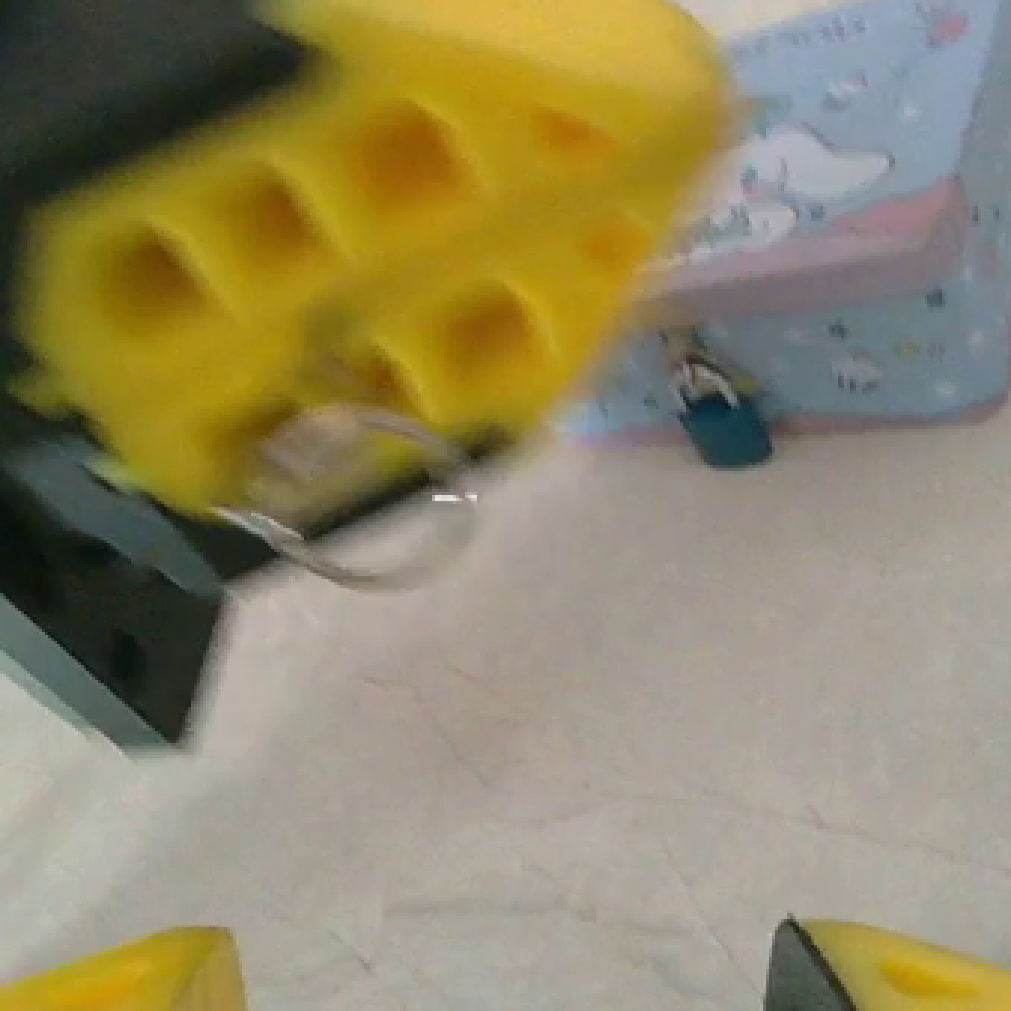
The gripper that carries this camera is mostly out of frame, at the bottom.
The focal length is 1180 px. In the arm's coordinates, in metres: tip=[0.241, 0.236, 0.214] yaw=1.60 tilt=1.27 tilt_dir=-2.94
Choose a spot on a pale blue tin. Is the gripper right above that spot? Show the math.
Pale blue tin: pixel (875, 216)
Going straight down, the gripper lands: below the picture
Offset right in the picture ≈ 0.051 m
Offset up in the picture ≈ 0.250 m
Picture right, in the arm's axes = (cos(yaw), sin(yaw)) = (cos(1.60), sin(1.60)) = (-0.029, 1.000)
Picture up, in the arm's axes = (-sin(yaw), cos(yaw)) = (-1.000, -0.029)
Move = offset right * picture right + offset up * picture up = 0.051 * (-0.029, 1.000) + 0.250 * (-1.000, -0.029) = (-0.251, 0.044) m
Goal = tip + move = (0.241, 0.236) + (-0.251, 0.044) = (-0.010, 0.280) m
Length of the move = sqrt((-0.251)^2 + 0.044^2) = 0.255 m
Lined up (within 0.02 m)? 0.255 >= 0.02, so no
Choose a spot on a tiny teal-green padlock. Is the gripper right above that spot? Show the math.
Tiny teal-green padlock: pixel (732, 430)
Going straight down, the gripper lands: below the picture
Offset right in the picture ≈ -0.015 m
Offset up in the picture ≈ 0.257 m
Picture right, in the arm's axes = (cos(yaw), sin(yaw)) = (cos(1.60), sin(1.60)) = (-0.029, 1.000)
Picture up, in the arm's axes = (-sin(yaw), cos(yaw)) = (-1.000, -0.029)
Move = offset right * picture right + offset up * picture up = -0.015 * (-0.029, 1.000) + 0.257 * (-1.000, -0.029) = (-0.257, -0.022) m
Goal = tip + move = (0.241, 0.236) + (-0.257, -0.022) = (-0.016, 0.214) m
Length of the move = sqrt((-0.257)^2 + (-0.022)^2) = 0.258 m
Lined up (within 0.02 m)? 0.258 >= 0.02, so no
